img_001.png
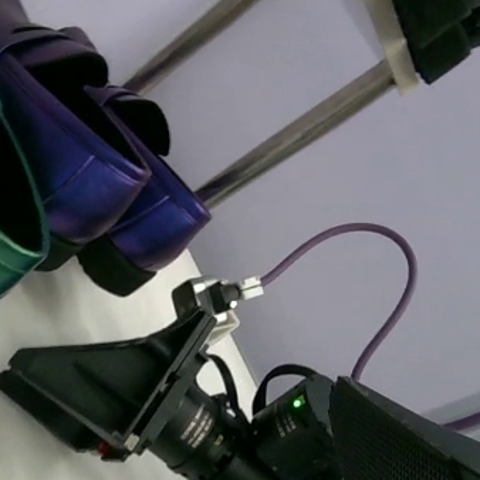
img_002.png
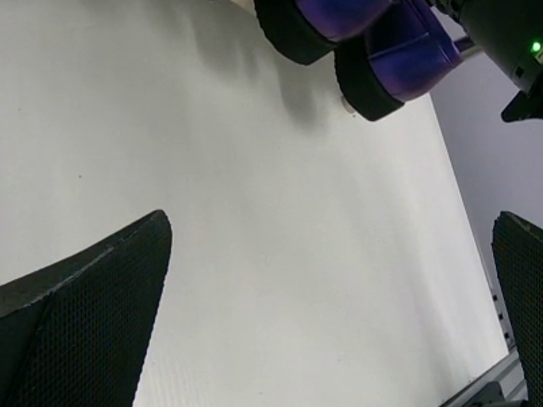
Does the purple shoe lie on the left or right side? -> right
